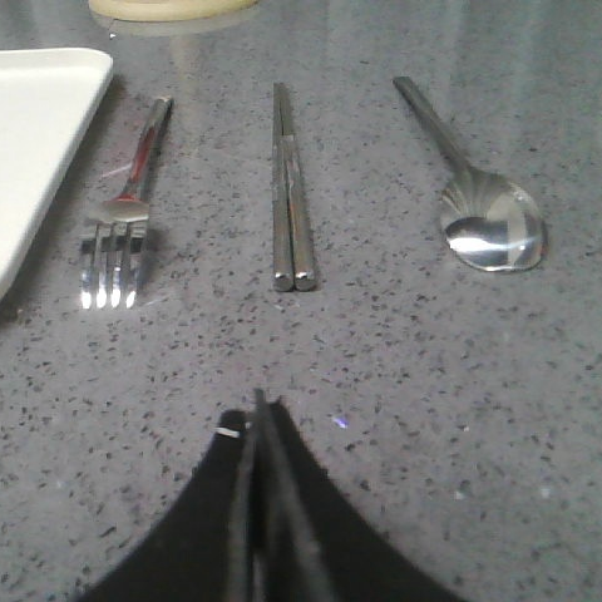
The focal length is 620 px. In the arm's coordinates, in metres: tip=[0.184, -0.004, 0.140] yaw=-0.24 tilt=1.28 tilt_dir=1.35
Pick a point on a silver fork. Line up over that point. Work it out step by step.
Silver fork: pixel (122, 213)
Spot straight below the gripper: (274, 552)
Error right in the picture: about -0.051 m
Error up in the picture: about 0.130 m
Picture right, in the arm's axes = (cos(yaw), sin(yaw)) = (cos(-0.24), sin(-0.24)) = (0.971, -0.238)
Picture up, in the arm's axes = (-sin(yaw), cos(yaw)) = (0.238, 0.971)
Move = error right * picture right + error up * picture up = -0.051 * (0.971, -0.238) + 0.130 * (0.238, 0.971) = (-0.019, 0.138) m
Target = tip + move = (0.184, -0.004) + (-0.019, 0.138) = (0.165, 0.134) m
Length of the move = sqrt((-0.019)^2 + 0.138^2) = 0.139 m
Lined up to begin with (within 0.02 m)? 0.139 >= 0.02, so no
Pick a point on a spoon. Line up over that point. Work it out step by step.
Spoon: pixel (475, 188)
Spot straight below the gripper: (274, 552)
Error right in the picture: about 0.088 m
Error up in the picture: about 0.149 m
Picture right, in the arm's axes = (cos(yaw), sin(yaw)) = (cos(-0.24), sin(-0.24)) = (0.971, -0.238)
Picture up, in the arm's axes = (-sin(yaw), cos(yaw)) = (0.238, 0.971)
Move = error right * picture right + error up * picture up = 0.088 * (0.971, -0.238) + 0.149 * (0.238, 0.971) = (0.121, 0.124) m
Target = tip + move = (0.184, -0.004) + (0.121, 0.124) = (0.305, 0.120) m
Length of the move = sqrt(0.121^2 + 0.124^2) = 0.173 m
Lined up to begin with (within 0.02 m)? 0.173 >= 0.02, so no
